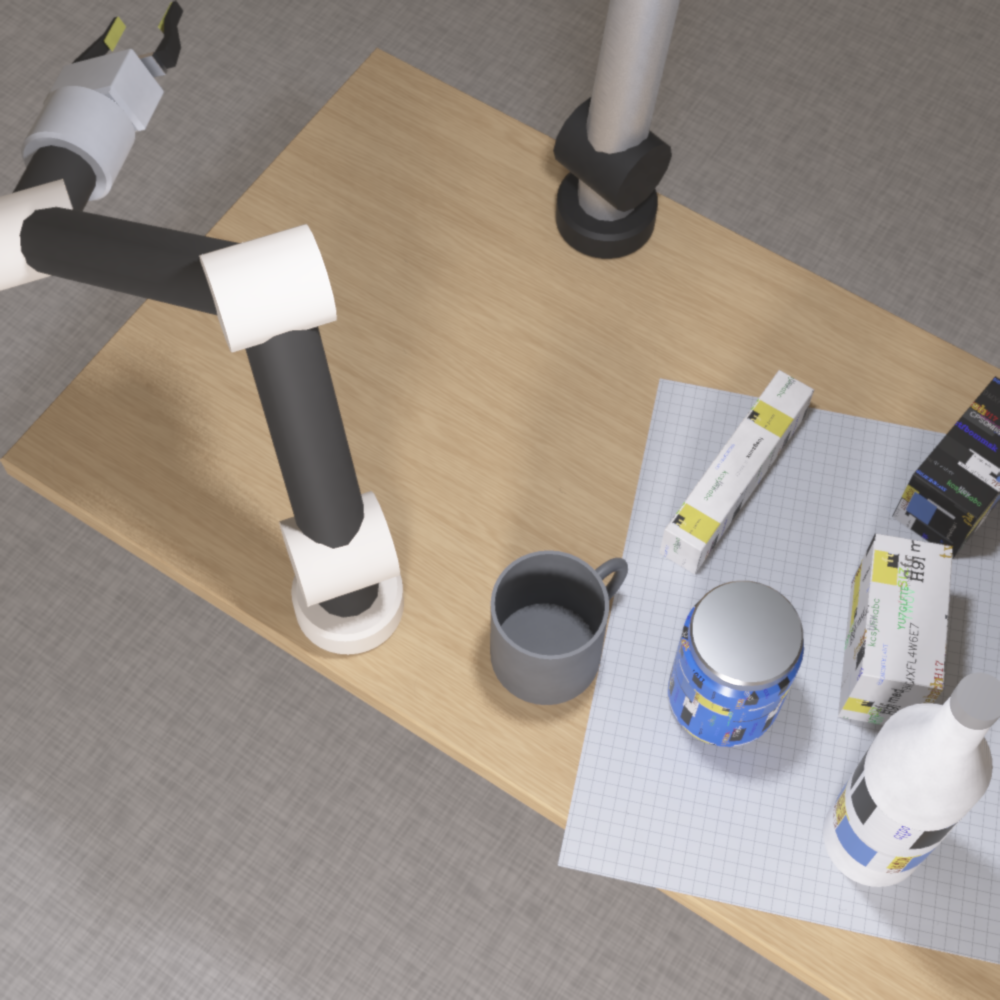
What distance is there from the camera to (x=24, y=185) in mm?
1216

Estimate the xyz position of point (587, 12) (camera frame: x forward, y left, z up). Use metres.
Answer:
(2.489, -0.134, 0.749)

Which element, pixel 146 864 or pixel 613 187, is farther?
pixel 146 864

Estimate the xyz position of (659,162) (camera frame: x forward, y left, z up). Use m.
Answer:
(1.391, -0.137, 0.290)

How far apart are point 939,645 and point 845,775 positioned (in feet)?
0.42

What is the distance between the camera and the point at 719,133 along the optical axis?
2.38 metres

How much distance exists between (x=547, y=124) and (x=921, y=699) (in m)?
1.40

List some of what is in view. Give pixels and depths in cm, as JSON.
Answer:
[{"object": "jar", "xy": [735, 663], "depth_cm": 114.7}, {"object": "box", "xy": [735, 472], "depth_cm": 131.4}]

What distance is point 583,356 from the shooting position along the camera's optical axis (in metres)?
1.42

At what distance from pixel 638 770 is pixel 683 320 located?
0.42 meters

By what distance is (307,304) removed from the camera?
3.445 feet

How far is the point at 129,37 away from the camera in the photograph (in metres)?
2.46

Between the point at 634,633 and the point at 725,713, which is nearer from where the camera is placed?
the point at 725,713

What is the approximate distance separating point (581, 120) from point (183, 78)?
3.988 feet

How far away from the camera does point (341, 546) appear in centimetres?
118.1

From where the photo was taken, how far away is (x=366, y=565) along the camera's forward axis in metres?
1.19

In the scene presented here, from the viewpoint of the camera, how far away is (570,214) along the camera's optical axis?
4.744 feet

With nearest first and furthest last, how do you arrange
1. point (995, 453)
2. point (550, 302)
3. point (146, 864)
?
point (995, 453) → point (550, 302) → point (146, 864)
